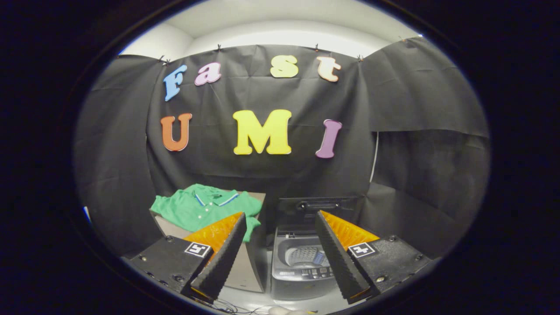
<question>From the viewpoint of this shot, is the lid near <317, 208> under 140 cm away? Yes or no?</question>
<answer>Yes</answer>
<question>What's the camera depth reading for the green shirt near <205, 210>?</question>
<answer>37.9 cm or so.</answer>
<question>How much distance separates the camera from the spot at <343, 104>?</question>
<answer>The camera is 83.9 cm from the spot at <343, 104>.</answer>
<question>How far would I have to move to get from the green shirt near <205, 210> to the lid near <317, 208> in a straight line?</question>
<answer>Roughly 43.7 cm in a straight line.</answer>
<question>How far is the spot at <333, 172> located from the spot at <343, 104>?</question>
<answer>Estimated: 55.6 cm.</answer>
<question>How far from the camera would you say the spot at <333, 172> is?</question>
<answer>The spot at <333, 172> sits about 96.3 cm away.</answer>
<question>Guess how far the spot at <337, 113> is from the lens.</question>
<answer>The camera is 85.6 cm from the spot at <337, 113>.</answer>
